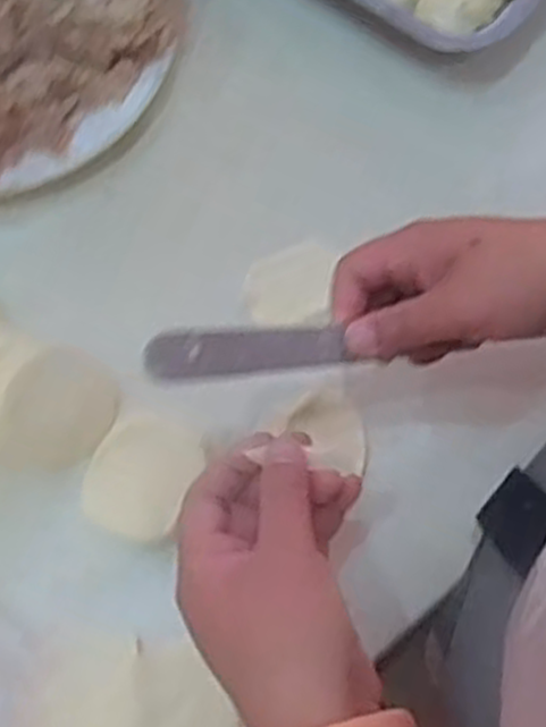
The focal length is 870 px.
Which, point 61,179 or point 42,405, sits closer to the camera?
point 42,405

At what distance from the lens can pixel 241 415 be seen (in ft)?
1.633

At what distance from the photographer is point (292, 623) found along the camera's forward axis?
1.166 feet

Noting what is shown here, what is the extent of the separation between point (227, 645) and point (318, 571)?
44 mm

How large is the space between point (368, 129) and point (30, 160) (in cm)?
20.7

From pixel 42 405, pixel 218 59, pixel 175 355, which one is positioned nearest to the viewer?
pixel 175 355

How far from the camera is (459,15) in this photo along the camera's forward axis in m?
0.524

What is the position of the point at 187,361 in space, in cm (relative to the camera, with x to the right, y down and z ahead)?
(-3.4, -0.3, 37.4)

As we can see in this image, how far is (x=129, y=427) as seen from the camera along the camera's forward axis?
489 mm

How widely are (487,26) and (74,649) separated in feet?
1.363

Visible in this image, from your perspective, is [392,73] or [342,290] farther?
[392,73]

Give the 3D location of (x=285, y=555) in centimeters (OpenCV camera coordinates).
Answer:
(0.6, 7.4, 37.0)

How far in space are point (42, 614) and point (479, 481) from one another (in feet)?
0.749

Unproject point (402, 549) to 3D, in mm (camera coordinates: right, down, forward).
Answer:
(68, 94, 471)

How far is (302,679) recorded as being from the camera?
342 mm

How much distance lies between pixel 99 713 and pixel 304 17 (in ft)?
1.360

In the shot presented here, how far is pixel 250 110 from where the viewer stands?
0.539m

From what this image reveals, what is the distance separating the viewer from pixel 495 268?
36.5cm

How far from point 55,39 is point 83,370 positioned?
20.4cm

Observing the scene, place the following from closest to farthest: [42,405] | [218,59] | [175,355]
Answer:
[175,355], [42,405], [218,59]

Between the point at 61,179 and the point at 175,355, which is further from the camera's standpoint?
the point at 61,179

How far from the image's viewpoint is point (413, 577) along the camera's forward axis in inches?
18.38

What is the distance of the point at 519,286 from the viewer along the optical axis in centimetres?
36.5
